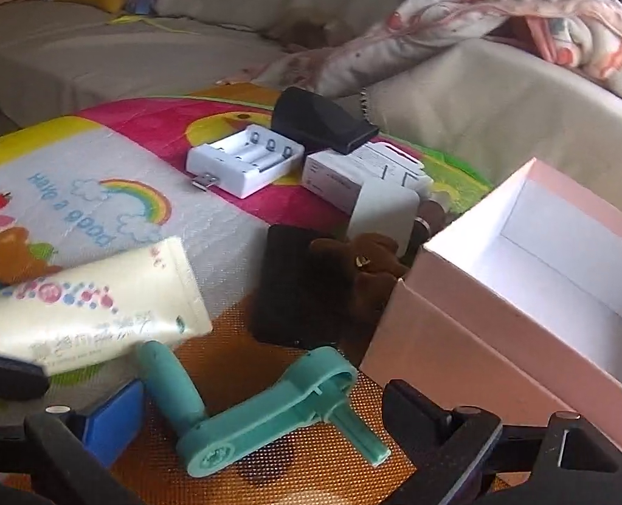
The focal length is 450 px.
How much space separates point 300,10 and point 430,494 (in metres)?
1.103

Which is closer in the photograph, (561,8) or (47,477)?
(47,477)

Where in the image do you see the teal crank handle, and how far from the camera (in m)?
[256,415], 0.134 m

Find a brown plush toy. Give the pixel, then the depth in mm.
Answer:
[362, 264], 208 mm

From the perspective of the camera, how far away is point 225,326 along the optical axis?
0.193 m

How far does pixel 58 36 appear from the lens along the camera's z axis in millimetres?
874

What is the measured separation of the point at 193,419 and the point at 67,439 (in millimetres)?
69

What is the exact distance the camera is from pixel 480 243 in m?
0.261

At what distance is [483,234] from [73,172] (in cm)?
25.0

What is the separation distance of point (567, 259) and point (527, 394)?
7.45 inches

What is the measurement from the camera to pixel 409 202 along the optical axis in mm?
247

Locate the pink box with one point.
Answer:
(560,330)

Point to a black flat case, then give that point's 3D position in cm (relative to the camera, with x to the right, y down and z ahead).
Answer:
[286, 288], at (-1.1, 1.7, 21.5)

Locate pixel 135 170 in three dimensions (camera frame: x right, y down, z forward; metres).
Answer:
(-0.110, -0.054, 0.271)

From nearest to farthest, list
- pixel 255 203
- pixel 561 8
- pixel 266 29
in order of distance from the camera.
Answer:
pixel 255 203 → pixel 561 8 → pixel 266 29

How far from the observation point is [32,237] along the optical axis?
201 millimetres

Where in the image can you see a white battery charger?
(250,157)

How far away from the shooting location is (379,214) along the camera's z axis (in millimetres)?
242

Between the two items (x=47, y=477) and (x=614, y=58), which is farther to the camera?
(x=614, y=58)

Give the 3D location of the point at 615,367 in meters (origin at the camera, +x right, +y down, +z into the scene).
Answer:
(0.193, 0.068, 0.230)

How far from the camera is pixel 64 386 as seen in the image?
146mm

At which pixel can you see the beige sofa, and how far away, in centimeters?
(134, 33), 90.2 centimeters

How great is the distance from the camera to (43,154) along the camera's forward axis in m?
0.262
